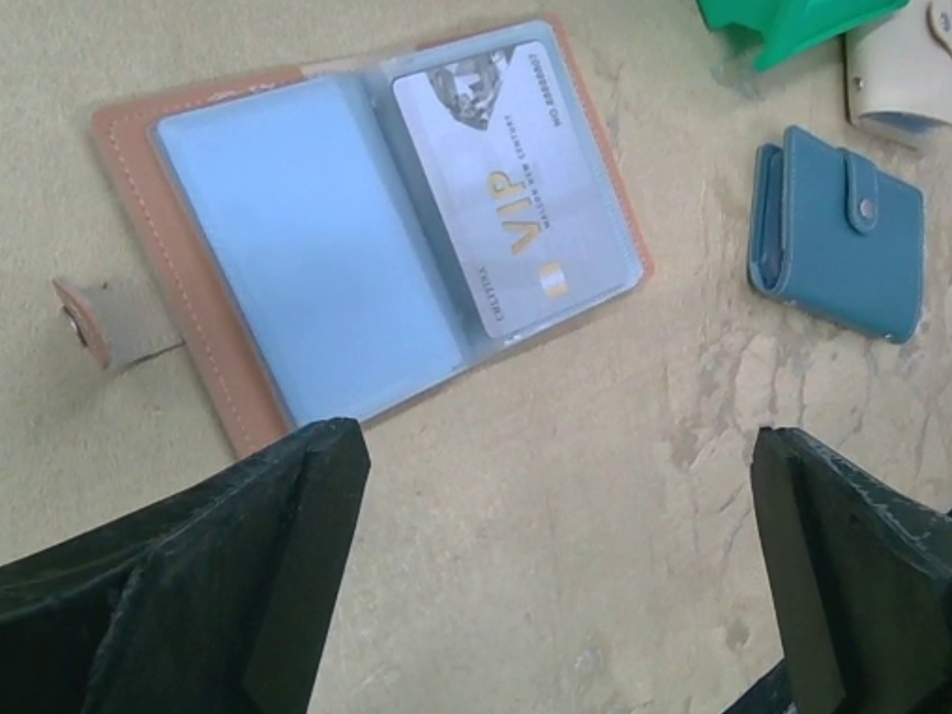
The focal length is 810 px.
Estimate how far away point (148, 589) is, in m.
0.077
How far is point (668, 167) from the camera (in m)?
0.332
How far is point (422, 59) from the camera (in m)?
0.250
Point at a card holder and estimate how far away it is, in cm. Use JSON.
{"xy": [836, 214], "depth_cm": 36.5}
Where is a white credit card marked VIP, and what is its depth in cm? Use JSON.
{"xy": [529, 210], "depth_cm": 26.4}
